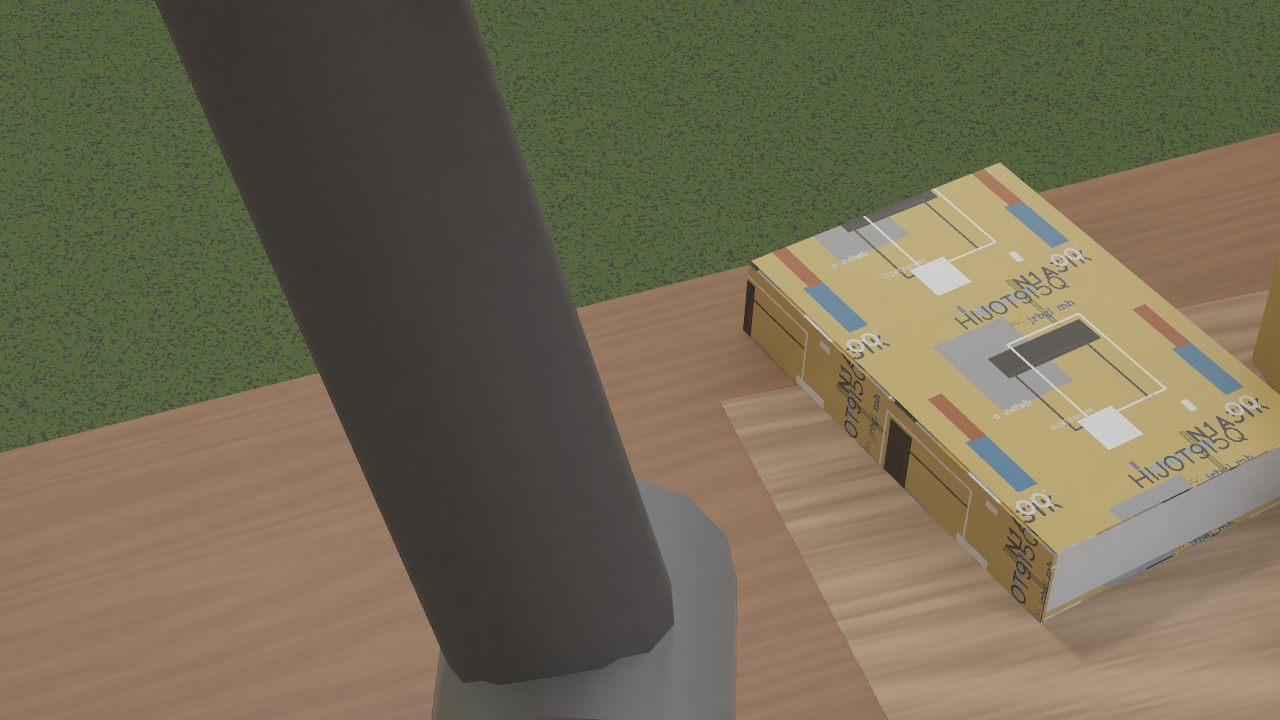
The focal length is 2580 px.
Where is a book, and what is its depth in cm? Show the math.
Position in the image: (1021, 386)
Edges: (863, 216), (1195, 544)
Size in the image = √((1195 − 863)² + (544 − 216)²) = 467 px
Real size ≈ 18.5 cm
Depth = focal length × real size / size in the image = 2580 × 18.5 / 467 = 102.2 cm
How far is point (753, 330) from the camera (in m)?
1.007
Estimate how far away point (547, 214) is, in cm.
256.7
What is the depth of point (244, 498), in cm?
93.4
